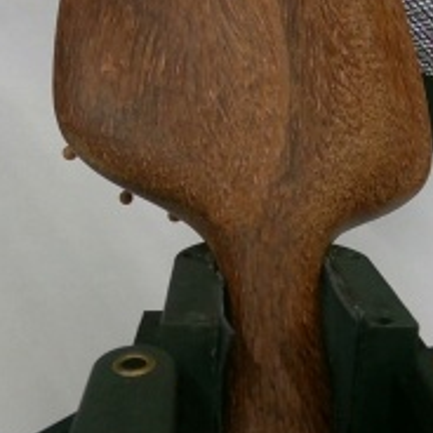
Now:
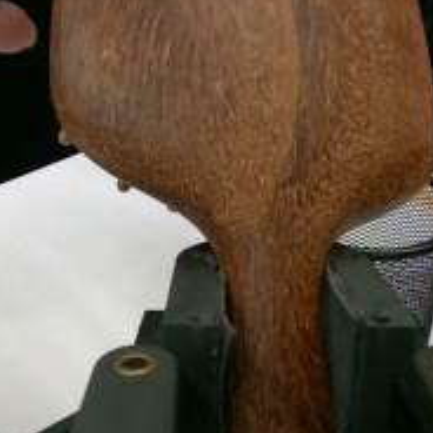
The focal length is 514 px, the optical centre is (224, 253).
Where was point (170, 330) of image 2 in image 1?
on the gripper
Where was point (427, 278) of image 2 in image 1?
out of view
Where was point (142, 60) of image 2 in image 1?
moved
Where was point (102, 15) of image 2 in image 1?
moved
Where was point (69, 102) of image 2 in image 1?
moved
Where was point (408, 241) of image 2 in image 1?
out of view
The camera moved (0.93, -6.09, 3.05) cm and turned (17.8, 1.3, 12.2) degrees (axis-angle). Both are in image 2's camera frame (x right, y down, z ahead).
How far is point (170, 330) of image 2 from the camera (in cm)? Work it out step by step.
Same point in image 1: it moves with the camera, so can't triangulate
Depth ≈ 7.5 cm
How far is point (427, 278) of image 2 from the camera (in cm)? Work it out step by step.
Same point in image 1: out of view, so can't triangulate
Depth ≈ 23.8 cm
